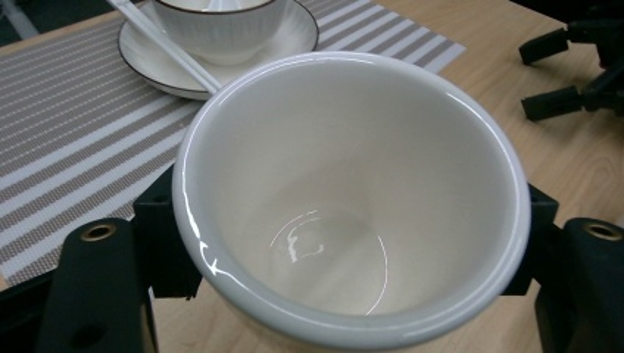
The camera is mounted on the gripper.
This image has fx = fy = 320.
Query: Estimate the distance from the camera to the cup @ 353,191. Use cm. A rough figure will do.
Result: Somewhere near 13 centimeters.
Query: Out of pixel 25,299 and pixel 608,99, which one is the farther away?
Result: Pixel 608,99 lies farther out.
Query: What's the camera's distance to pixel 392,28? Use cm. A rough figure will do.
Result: It's 38 centimeters away.
